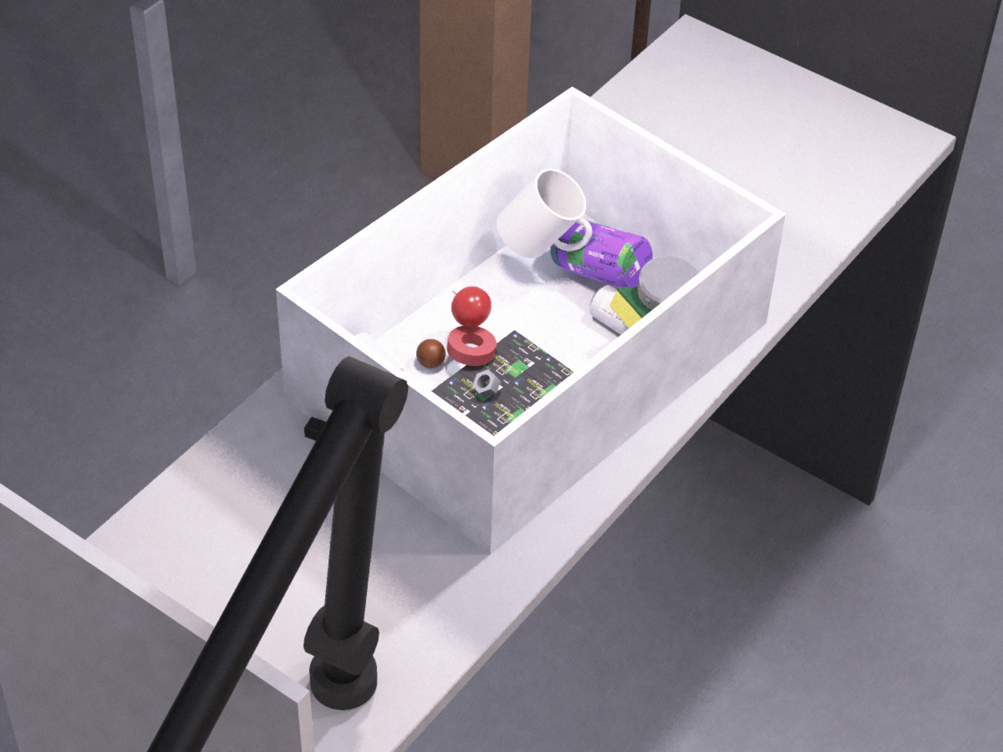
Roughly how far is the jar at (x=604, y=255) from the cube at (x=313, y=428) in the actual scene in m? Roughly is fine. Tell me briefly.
Roughly 0.5 m.
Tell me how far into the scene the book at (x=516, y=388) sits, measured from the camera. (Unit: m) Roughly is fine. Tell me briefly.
It's 2.8 m away.
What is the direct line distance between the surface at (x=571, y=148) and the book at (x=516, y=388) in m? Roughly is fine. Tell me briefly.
About 0.4 m.
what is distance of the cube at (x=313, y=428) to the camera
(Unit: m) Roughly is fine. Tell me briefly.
Around 2.8 m.
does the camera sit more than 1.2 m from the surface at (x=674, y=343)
Yes
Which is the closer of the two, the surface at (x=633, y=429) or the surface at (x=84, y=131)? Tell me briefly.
The surface at (x=633, y=429), I think.
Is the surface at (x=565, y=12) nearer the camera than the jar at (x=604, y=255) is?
No
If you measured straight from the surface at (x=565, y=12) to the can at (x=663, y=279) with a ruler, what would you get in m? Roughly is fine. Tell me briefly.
Best guess: 2.4 m.
